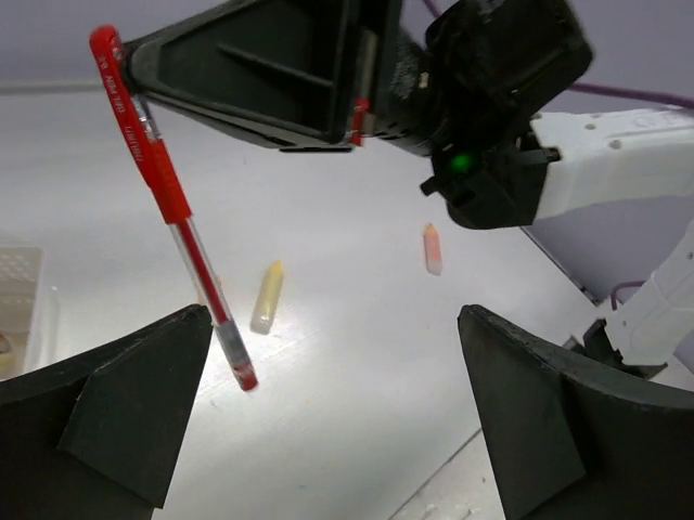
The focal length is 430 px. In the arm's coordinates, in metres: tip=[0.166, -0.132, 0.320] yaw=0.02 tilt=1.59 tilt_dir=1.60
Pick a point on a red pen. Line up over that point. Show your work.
Red pen: pixel (131, 108)
Spot straight below the gripper: (214, 499)
Gap right in the picture ≈ -0.079 m
Gap up in the picture ≈ 0.041 m
Picture right, in the arm's axes = (cos(yaw), sin(yaw)) = (cos(0.02), sin(0.02)) = (1.000, 0.020)
Picture up, in the arm's axes = (-sin(yaw), cos(yaw)) = (-0.020, 1.000)
Move = gap right × picture right + gap up × picture up = -0.079 × (1.000, 0.020) + 0.041 × (-0.020, 1.000) = (-0.080, 0.039) m
Target = tip + move = (0.166, -0.132) + (-0.080, 0.039) = (0.086, -0.093) m
Distance to move = √((-0.080)² + 0.039²) = 0.089 m
Lined up before moving (within 0.02 m)? 0.089 ≥ 0.02, so no
